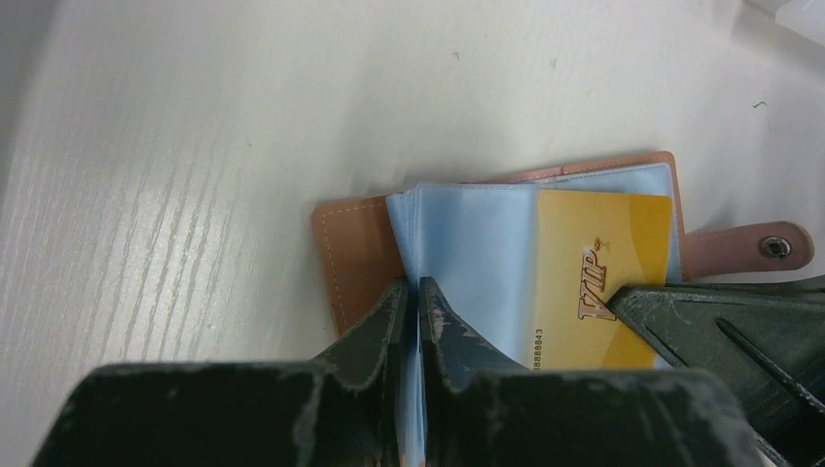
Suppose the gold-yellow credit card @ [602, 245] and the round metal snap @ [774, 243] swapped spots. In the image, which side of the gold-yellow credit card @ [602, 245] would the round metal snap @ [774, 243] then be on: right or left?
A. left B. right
A. left
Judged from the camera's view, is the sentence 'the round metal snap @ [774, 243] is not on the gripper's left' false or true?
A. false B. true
B. true
